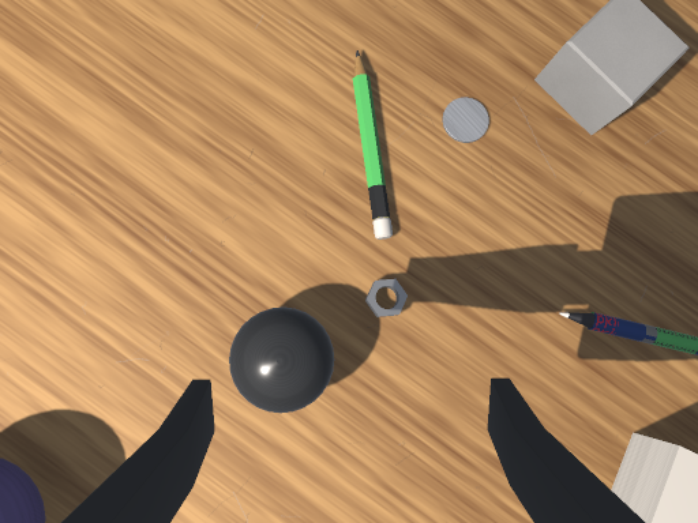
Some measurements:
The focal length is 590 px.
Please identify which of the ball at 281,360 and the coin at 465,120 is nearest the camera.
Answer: The ball.
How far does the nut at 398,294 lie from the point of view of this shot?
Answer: 10.4 in.
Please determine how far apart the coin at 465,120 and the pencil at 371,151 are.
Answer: 2.0 in.
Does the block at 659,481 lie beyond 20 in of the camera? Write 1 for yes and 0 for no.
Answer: 0
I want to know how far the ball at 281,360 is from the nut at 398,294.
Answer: 2.6 in.
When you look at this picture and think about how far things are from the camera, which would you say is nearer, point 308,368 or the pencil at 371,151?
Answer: Point 308,368.
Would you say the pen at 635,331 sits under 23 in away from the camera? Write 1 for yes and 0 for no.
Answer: 1
